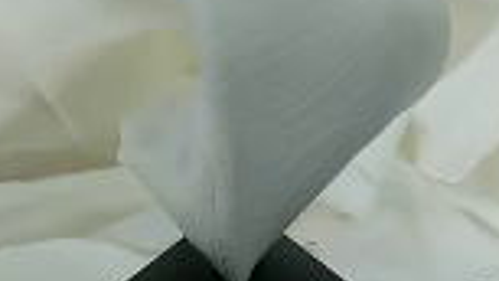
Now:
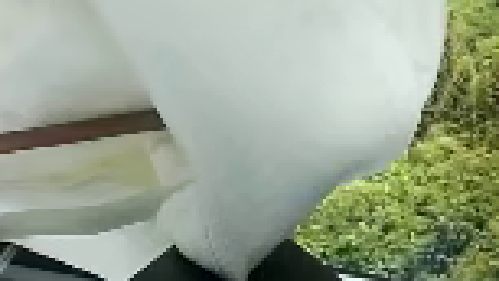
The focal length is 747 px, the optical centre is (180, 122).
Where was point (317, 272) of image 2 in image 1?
on the gripper
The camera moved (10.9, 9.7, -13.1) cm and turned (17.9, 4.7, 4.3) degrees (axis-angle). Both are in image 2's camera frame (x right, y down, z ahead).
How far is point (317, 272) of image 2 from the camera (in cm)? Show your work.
Match in image 1: it moves with the camera, so can't triangulate
Depth by eye ≈ 13.0 cm
